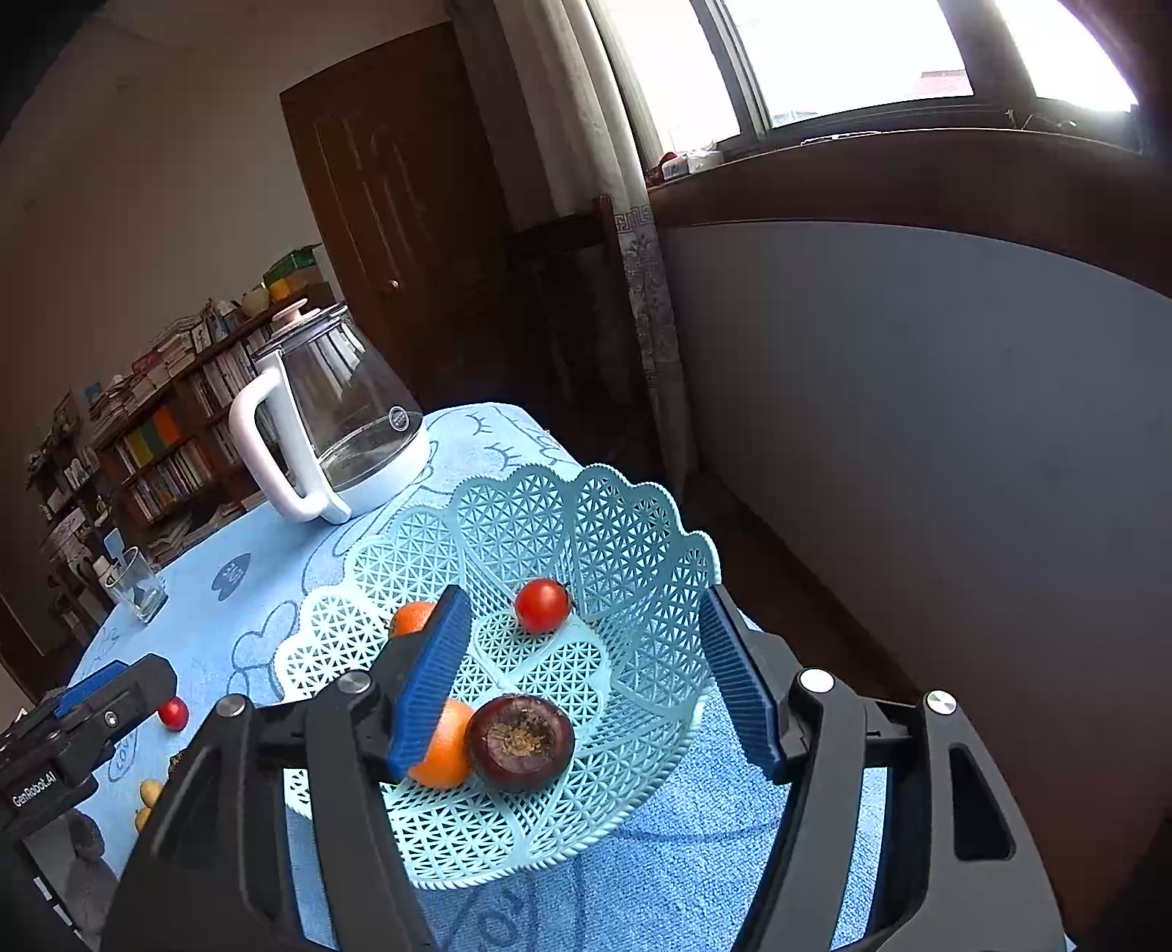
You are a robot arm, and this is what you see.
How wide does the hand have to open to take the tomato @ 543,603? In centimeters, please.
2.8cm.
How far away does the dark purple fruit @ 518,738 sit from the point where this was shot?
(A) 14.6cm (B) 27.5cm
(A)
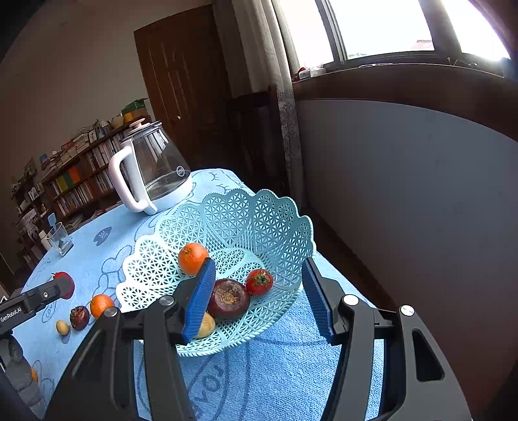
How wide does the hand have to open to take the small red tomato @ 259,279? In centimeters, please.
2.5cm.
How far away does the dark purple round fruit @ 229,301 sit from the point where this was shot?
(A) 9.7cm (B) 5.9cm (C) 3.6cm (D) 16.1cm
(D)
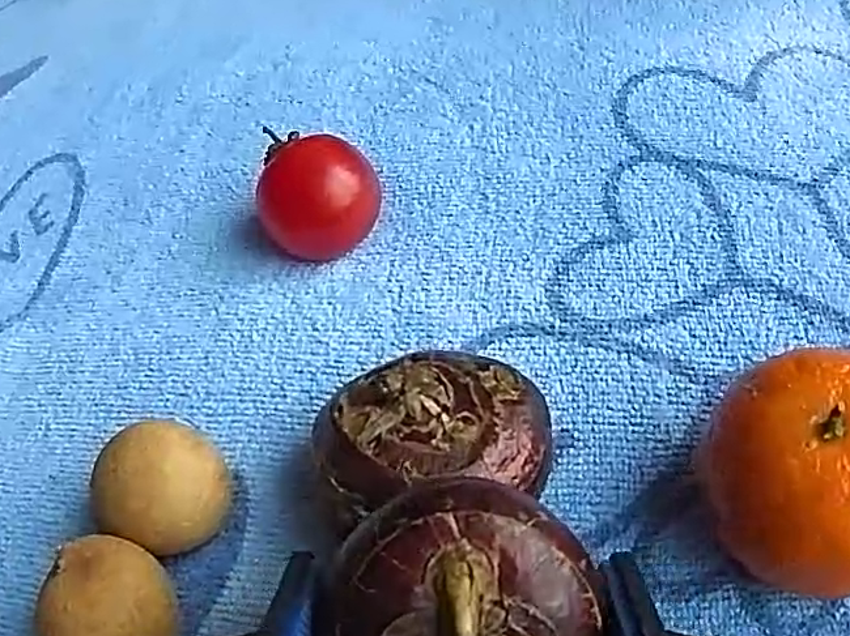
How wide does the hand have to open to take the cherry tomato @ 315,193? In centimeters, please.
2.9cm.
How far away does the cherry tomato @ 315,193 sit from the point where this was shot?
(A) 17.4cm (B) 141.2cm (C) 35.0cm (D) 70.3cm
(A)
